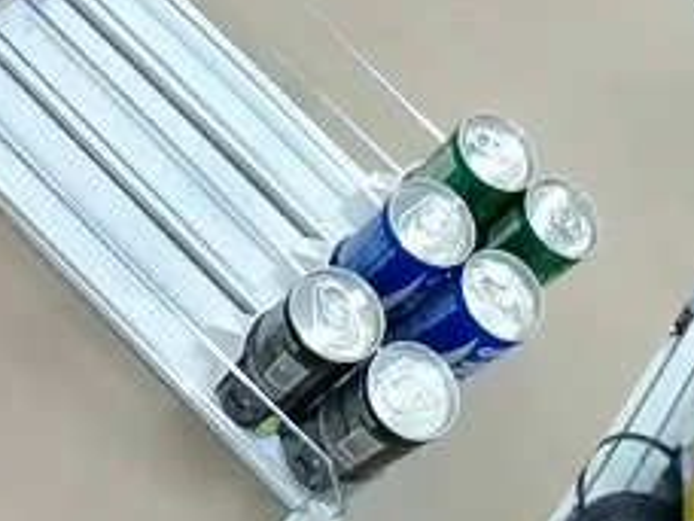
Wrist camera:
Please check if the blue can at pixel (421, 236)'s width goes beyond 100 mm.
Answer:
No.
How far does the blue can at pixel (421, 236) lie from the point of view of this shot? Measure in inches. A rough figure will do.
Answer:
About 22 in from the camera.
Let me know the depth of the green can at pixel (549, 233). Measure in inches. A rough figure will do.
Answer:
Close to 23 in.
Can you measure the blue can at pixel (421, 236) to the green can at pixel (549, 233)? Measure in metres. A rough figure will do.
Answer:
Estimated: 0.09 m.
